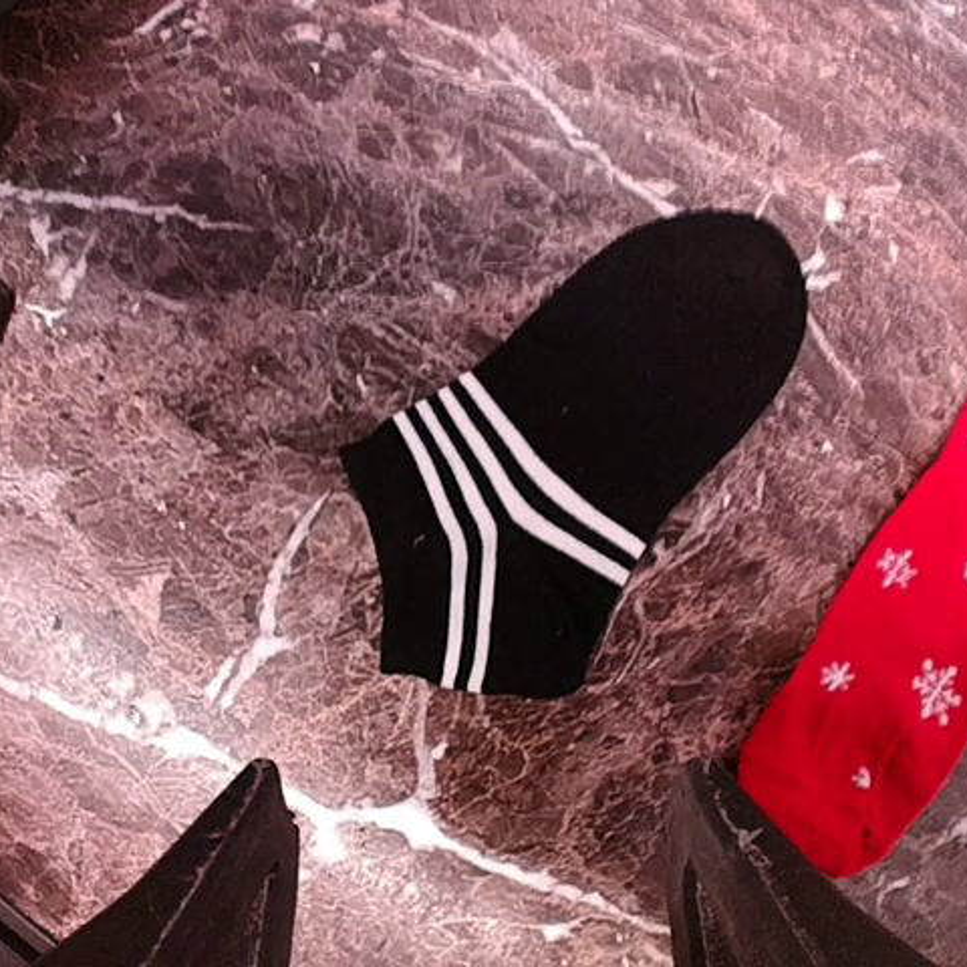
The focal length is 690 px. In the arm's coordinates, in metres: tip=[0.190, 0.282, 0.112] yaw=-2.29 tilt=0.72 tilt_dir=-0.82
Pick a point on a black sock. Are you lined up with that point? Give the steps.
Black sock: at (577, 454)
Where the gripper would land, going straight down: (449, 755)
Error right in the image ≈ 0.038 m
Error up in the image ≈ 0.089 m
Image right, in the arm's axes = (cos(yaw), sin(yaw)) = (cos(-2.29), sin(-2.29)) = (-0.659, -0.752)
Image up, in the arm's axes = (-sin(yaw), cos(yaw)) = (0.752, -0.659)
Move = error right × image right + error up × image up = 0.038 × (-0.659, -0.752) + 0.089 × (0.752, -0.659) = (0.042, -0.087) m
Target = tip + move = (0.190, 0.282) + (0.042, -0.087) = (0.232, 0.195) m
Length of the move = √(0.042² + (-0.087)²) = 0.097 m
Lined up (within 0.02 m)? 0.097 ≥ 0.02, so no
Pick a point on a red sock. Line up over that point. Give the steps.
Red sock: at (939, 627)
Where the gripper would land, going straight down: (449, 755)
Error right in the image ≈ 0.167 m
Error up in the image ≈ 0.029 m
Image right, in the arm's axes = (cos(yaw), sin(yaw)) = (cos(-2.29), sin(-2.29)) = (-0.659, -0.752)
Image up, in the arm's axes = (-sin(yaw), cos(yaw)) = (0.752, -0.659)
Move = error right × image right + error up × image up = 0.167 × (-0.659, -0.752) + 0.029 × (0.752, -0.659) = (-0.088, -0.145) m
Target = tip + move = (0.190, 0.282) + (-0.088, -0.145) = (0.102, 0.137) m
Length of the move = √((-0.088)² + (-0.145)²) = 0.170 m
Lined up before the move (within 0.02 m)? 0.170 ≥ 0.02, so no
